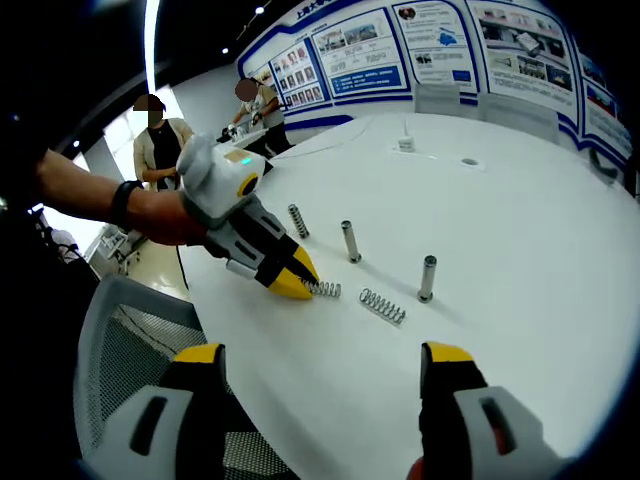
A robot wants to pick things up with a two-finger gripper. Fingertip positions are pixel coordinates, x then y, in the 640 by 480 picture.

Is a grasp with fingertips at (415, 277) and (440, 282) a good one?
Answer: Yes

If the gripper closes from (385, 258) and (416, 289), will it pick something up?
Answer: No

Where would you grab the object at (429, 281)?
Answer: [[411, 274], [444, 288]]

